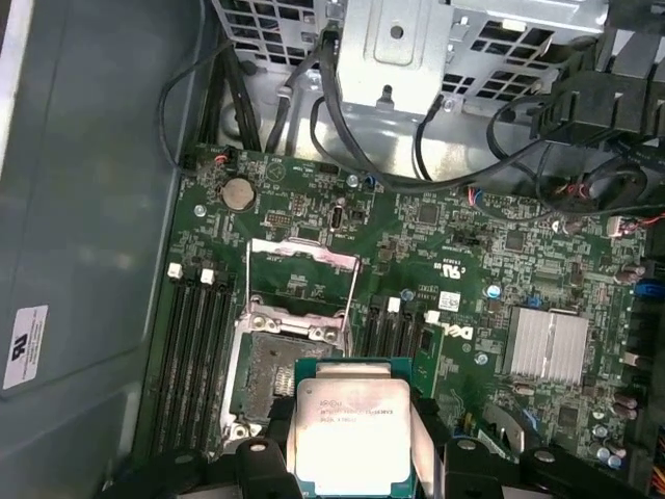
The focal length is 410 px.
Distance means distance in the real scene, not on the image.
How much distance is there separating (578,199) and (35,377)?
30.6 centimetres

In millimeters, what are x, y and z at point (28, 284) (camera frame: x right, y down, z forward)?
(-112, 11, 151)

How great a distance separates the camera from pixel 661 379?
24.5 centimetres

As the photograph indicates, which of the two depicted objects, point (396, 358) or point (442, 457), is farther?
point (396, 358)

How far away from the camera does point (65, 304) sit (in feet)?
0.58

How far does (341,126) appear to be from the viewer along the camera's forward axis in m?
0.21

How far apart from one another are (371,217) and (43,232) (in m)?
0.18

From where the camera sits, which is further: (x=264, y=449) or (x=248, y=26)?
(x=248, y=26)

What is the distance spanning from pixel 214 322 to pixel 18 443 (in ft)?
0.39

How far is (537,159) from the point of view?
27.0 centimetres

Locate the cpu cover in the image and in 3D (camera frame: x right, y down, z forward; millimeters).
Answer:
(303,272), at (-17, 12, 266)

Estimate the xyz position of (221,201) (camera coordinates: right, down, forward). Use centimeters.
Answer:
(-7.0, -3.4, 26.5)

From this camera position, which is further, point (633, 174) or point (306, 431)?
point (633, 174)

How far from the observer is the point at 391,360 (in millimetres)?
166

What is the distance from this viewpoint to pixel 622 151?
205mm

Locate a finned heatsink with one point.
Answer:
(548, 344)

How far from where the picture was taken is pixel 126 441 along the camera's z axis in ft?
0.86

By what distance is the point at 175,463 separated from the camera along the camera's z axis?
0.10m

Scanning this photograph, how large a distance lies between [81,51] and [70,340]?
122mm
